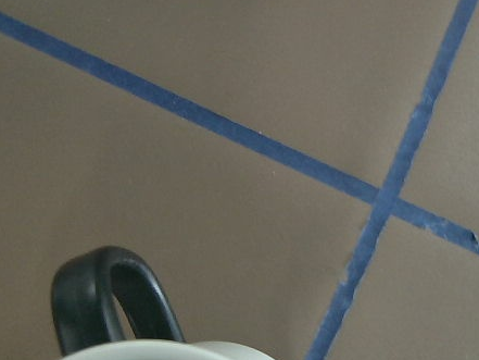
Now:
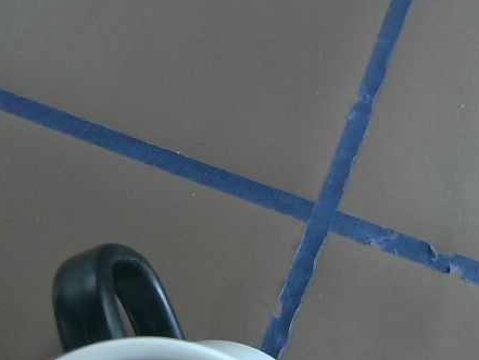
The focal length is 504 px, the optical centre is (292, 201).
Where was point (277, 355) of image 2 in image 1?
[342, 315]
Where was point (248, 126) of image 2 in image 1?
[323, 115]
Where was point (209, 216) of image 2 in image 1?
[287, 193]
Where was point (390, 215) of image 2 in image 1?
[442, 205]
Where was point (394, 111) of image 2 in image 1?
[451, 113]
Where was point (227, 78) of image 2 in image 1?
[306, 68]
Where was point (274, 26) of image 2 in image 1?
[349, 23]
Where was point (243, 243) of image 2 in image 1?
[317, 219]
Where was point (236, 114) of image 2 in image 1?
[313, 103]
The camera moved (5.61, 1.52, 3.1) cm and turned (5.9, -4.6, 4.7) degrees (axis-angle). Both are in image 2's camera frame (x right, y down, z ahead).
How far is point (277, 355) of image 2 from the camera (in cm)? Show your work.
Match in image 1: (342, 315)
Lens distortion: small
With the camera's turn undone = (342, 315) rotated by (-5.9, 4.6, -4.7) degrees = (397, 366)
Shift in x = 397 − 277 = 120 px
Pixels from centre = 397 − 292 = 105 px
Depth = (focal length × move right − pixels from centre × move ahead) ÷ shift = (504 × 5.61 − 105 × 3.1) ÷ 120 = (2827.44 − 325.5) ÷ 120 = 2501.94 ÷ 120 = 20.8 cm
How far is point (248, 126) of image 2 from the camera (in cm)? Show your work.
Match in image 1: (323, 115)
Lens distortion: small
With the camera's turn undone = (323, 115) rotated by (-5.9, 4.6, -4.7) degrees = (358, 163)
Shift in x = 358 − 248 = 110 px
Pixels from centre = 358 − 292 = 66 px
Depth = (focal length × move right − pixels from centre × move ahead) ÷ shift = (504 × 5.61 − 66 × 3.1) ÷ 110 = (2827.44 − 204.6) ÷ 110 = 2622.84 ÷ 110 = 23.8 cm
